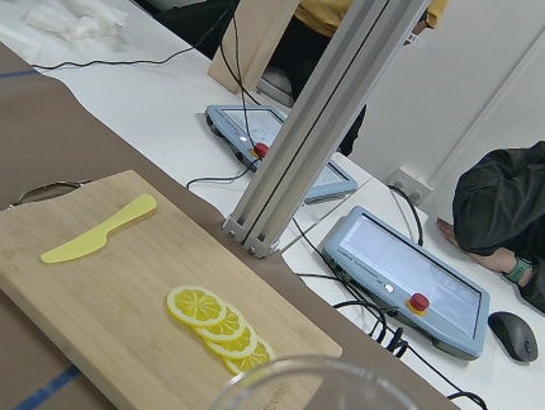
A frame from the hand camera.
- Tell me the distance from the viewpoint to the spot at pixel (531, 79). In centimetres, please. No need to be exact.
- The camera is 229 centimetres from the spot at pixel (531, 79).
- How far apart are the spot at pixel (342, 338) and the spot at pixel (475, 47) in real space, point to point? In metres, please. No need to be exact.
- Just about 1.96 metres.
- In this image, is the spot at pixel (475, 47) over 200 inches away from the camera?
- No
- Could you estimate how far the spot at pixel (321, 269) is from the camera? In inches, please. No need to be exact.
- Estimated at 38 inches.
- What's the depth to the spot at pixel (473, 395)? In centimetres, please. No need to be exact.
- About 80 centimetres.
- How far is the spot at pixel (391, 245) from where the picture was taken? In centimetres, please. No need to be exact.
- 108 centimetres, roughly.
